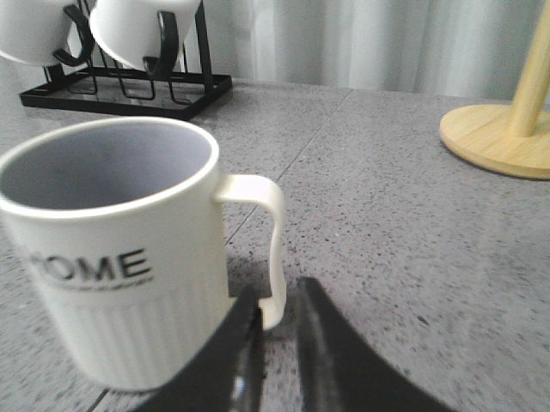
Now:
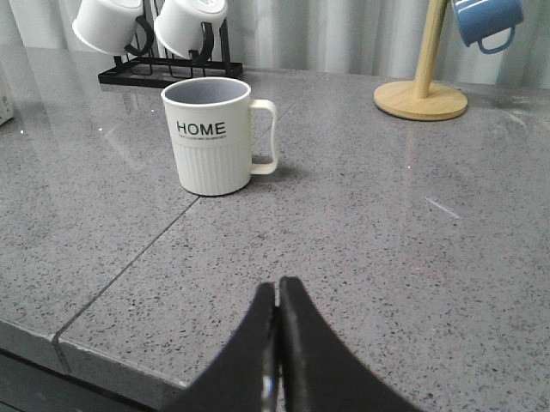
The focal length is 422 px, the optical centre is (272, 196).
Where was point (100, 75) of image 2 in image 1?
[23, 95]
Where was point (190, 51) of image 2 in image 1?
[145, 59]
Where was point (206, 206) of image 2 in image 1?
out of view
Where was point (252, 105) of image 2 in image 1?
[222, 193]
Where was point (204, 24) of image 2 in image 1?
[162, 15]
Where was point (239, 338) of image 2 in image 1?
on the gripper
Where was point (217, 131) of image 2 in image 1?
[127, 272]
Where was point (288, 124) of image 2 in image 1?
[301, 181]
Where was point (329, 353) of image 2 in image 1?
on the gripper
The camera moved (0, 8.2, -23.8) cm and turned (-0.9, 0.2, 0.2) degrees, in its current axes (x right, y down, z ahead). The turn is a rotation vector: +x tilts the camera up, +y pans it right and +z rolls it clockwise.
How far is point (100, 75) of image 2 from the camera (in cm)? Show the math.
Same point in image 1: (23, 95)
Lens distortion: small
Without the rotation = (23, 95) rotated by (0.9, -0.2, -0.2) degrees = (20, 89)
Parallax in x = 20 - 100 = -80 px
Pixels from centre = 20 - 272 = -252 px
Depth = (focal length * move right - pixels from centre * move ahead) / parallax = (422 * 0 - (-252) * (-23.8)) / (-80) = (0 - 5997.6) / (-80) = -5997.6 / (-80) = 75.0 cm
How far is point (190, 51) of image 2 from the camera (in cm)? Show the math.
Same point in image 1: (145, 59)
Lens distortion: small
Without the rotation = (145, 59) rotated by (0.9, -0.2, -0.2) degrees = (142, 52)
Parallax in x = 142 - 190 = -48 px
Pixels from centre = 142 - 272 = -130 px
Depth = (focal length * move right - pixels from centre * move ahead) / parallax = (422 * 0 - (-130) * (-23.8)) / (-48) = (0 - 3094) / (-48) = -3094 / (-48) = 64.5 cm
